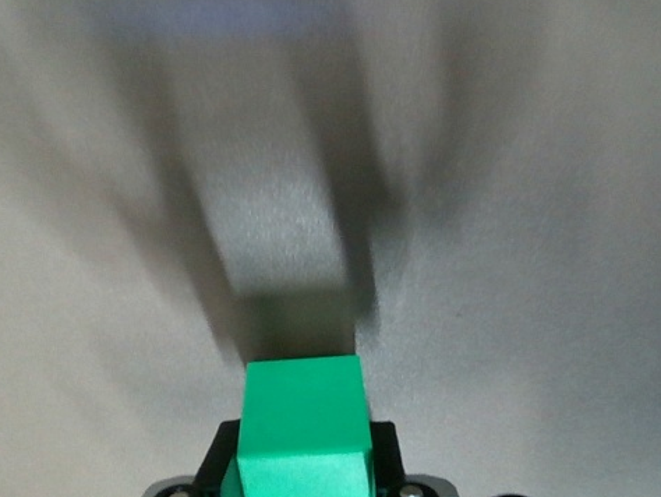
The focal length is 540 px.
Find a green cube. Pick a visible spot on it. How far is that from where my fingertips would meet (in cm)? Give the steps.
Where the fingertips would meet: pixel (308, 448), depth ≈ 16.4 cm
Green cube: pixel (304, 441), depth ≈ 13.9 cm
Ahead = object depth - fingertip depth = 13.9 - 16.4 = -2.5 cm
Right of the fingertips ≈ 0.1 cm
Down from the fingertips ≈ -1.1 cm
Total distance = sqrt(ahead^2 + right^2 + down^2) = sqrt((-2.5)^2 + 0.1^2 + (-1.1)^2) = 2.7 cm
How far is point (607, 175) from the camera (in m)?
0.15
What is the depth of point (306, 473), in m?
0.14
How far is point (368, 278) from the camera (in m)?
0.16
